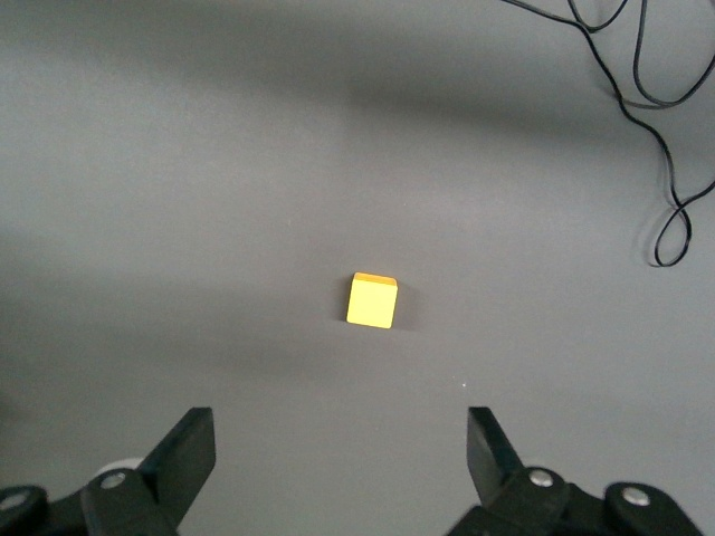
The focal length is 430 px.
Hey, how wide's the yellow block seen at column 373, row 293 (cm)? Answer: Best guess: 5.1 cm.
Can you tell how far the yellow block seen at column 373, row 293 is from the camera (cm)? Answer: Approximately 47.9 cm.
